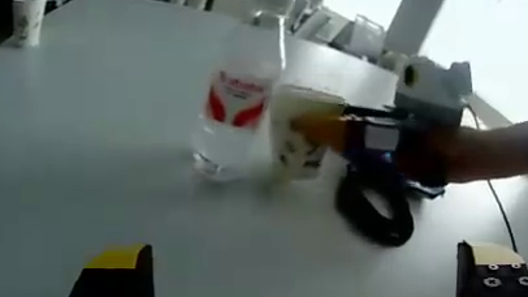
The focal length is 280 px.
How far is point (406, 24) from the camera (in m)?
2.81
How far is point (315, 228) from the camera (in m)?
0.25
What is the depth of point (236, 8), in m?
2.94
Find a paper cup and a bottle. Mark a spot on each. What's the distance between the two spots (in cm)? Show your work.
Paper cup: at (298, 158), depth ≈ 27.1 cm
Bottle: at (251, 67), depth ≈ 20.2 cm
Offset across the image ≈ 8.3 cm
Depth offset = 27.1 − 20.2 = 6.9 cm
Distance = √(offset across the image² + depth offset²) = √(8.3² + 6.9²) = 10.8 cm
